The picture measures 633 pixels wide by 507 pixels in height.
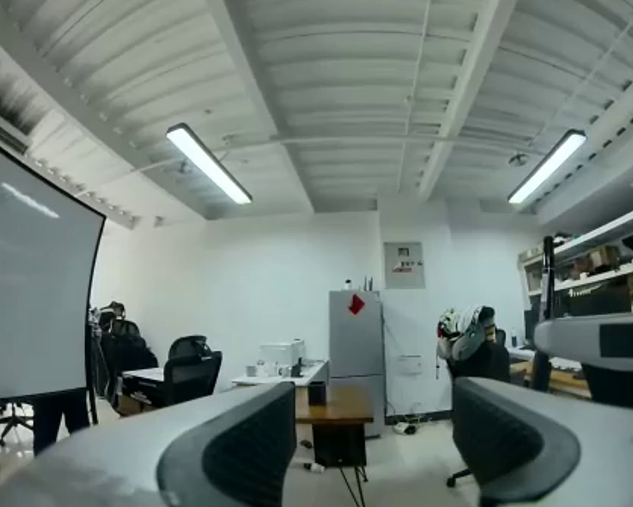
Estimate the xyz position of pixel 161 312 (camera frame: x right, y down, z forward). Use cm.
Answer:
(-236.9, 83.9, 321.4)

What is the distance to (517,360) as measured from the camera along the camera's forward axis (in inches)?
69.02

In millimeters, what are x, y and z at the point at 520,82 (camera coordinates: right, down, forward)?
(1415, -1349, 1045)

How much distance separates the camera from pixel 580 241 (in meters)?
1.290

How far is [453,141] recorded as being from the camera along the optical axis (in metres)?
1.513

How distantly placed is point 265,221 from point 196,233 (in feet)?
3.823

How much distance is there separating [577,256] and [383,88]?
292.9 cm

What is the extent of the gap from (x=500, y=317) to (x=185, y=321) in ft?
13.960

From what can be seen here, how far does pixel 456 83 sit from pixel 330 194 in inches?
78.58

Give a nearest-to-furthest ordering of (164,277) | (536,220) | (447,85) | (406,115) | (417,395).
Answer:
(447,85), (406,115), (417,395), (536,220), (164,277)

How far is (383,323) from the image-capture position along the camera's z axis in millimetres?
2326

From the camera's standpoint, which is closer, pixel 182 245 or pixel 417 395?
pixel 417 395

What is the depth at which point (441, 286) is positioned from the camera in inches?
90.11

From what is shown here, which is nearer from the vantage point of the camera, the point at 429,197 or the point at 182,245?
the point at 429,197

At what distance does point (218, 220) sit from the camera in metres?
3.430

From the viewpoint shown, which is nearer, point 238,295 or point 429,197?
point 429,197

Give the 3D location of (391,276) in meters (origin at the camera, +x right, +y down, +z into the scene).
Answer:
(0.836, 0.256, 2.449)

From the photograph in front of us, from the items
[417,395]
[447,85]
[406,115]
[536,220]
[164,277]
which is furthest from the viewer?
[164,277]

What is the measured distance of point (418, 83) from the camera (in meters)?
1.360

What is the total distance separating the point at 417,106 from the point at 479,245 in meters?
1.990

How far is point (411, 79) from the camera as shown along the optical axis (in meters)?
1.342

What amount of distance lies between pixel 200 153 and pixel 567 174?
398.9 cm

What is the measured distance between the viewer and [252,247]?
3161 mm
